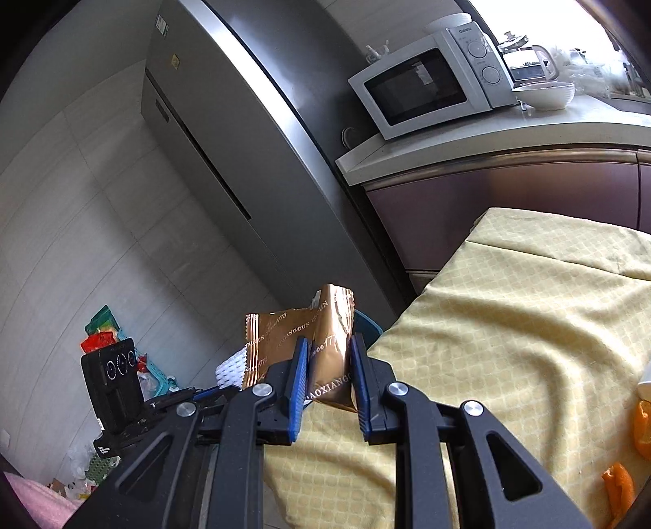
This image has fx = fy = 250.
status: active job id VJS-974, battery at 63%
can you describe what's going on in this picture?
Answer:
a black gripper with blue-edged jaws is holding a shiny brown and gold wrapper in a kitchen. there's a table with a yellow cloth on the right, and a grey fridge and a counter with a microwave behind it. some colourful packets and other clutter are on the left.
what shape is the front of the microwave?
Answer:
rectangular
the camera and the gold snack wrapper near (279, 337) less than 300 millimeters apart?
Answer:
Yes.
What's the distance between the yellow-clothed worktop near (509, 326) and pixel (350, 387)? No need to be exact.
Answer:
Straight line: 168 millimeters.
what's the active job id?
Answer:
the active job id is VJS-974.
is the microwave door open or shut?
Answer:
shut
